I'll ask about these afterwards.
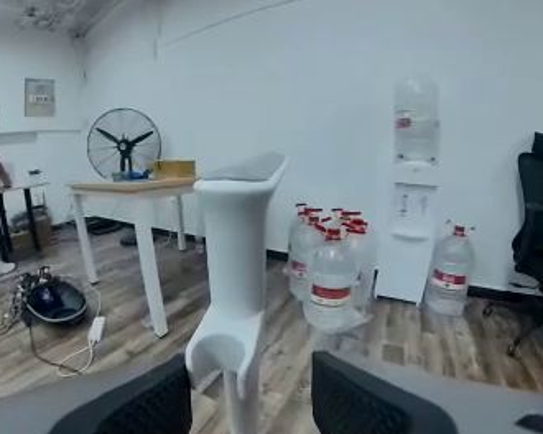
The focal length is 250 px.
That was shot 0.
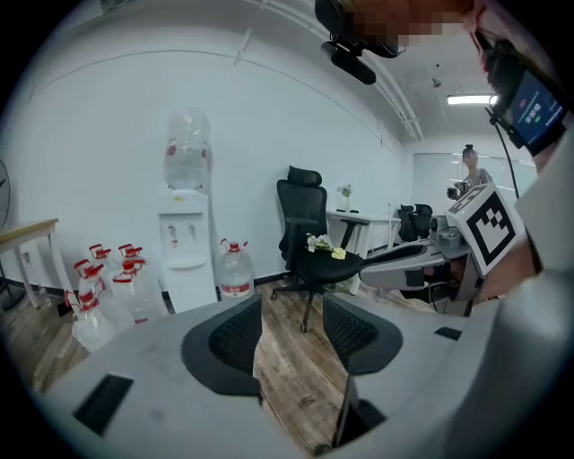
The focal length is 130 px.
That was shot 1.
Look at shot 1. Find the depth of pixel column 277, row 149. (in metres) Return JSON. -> {"estimate_m": 1.05}
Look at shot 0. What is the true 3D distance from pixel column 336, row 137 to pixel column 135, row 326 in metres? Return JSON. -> {"estimate_m": 1.72}
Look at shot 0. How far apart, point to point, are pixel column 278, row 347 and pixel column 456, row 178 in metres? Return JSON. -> {"estimate_m": 1.47}
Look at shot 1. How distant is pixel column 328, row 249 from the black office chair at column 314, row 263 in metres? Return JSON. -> {"estimate_m": 0.26}
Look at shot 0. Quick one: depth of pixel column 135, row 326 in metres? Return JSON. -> {"estimate_m": 1.10}
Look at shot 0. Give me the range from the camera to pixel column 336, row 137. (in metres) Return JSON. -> {"estimate_m": 1.69}
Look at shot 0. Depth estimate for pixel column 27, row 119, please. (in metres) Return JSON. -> {"estimate_m": 2.31}
